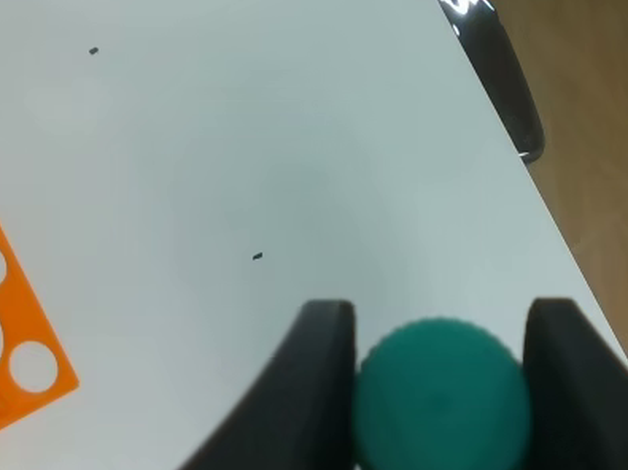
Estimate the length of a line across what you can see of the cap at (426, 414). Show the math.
Actual span ≈ 1.9 cm
Edges: (353, 414), (530, 414)
Span in pixels = 530 − 353 = 177 px
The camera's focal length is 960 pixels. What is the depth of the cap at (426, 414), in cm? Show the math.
Depth = focal length × actual span ÷ span in pixels = 960 × 1.9 ÷ 177 = 10.3 cm
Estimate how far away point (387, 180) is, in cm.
50.2
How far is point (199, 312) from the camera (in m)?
0.380
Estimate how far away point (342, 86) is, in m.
0.507
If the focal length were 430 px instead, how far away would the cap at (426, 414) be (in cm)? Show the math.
Depth = focal length × actual span ÷ span in pixels = 430 × 1.9 ÷ 177 = 4.6 cm
